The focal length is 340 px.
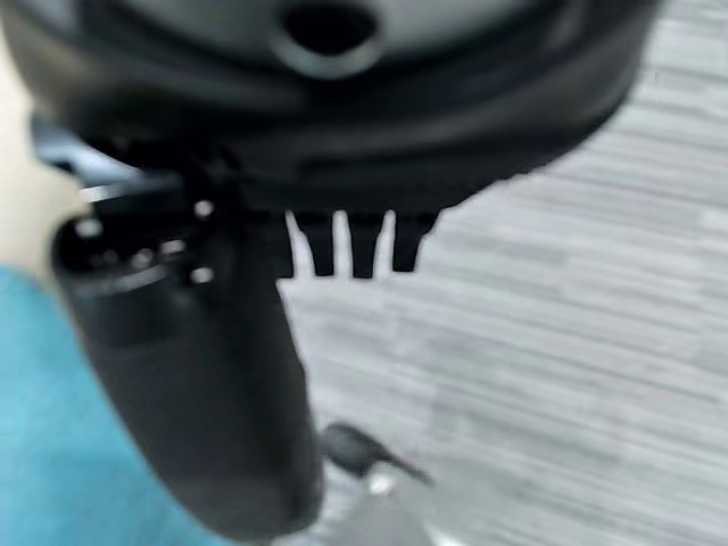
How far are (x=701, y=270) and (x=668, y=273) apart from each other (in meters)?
0.053

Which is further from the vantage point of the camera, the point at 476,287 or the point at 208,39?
the point at 476,287

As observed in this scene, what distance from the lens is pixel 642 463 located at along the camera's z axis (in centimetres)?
51.7

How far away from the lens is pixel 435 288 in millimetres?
636

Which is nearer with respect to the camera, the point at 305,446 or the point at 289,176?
the point at 289,176

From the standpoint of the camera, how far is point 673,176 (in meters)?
0.631

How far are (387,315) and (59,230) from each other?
1.919 feet

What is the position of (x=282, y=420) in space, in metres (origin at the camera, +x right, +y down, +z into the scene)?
(-0.019, 0.033, 0.083)

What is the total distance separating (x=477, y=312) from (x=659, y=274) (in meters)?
0.311

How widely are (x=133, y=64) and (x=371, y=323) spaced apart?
0.600m

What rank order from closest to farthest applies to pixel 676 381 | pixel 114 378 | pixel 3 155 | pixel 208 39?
pixel 208 39 < pixel 114 378 < pixel 3 155 < pixel 676 381

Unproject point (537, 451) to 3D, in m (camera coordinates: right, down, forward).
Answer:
(0.275, 0.262, 0.540)

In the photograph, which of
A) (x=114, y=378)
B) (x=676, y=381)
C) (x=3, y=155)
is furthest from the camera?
(x=676, y=381)

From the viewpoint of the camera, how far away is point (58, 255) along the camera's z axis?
6.2 cm

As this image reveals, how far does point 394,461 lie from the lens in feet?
1.838

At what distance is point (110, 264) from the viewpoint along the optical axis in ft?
0.209

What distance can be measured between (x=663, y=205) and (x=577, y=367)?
344mm

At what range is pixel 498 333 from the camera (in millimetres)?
597

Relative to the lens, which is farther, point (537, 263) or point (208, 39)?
point (537, 263)

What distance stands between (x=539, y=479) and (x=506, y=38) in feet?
2.100

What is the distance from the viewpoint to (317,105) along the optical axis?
0.052 meters

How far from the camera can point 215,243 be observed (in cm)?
6.6

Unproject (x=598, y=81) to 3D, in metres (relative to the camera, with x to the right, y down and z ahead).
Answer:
(0.037, -0.031, 0.053)
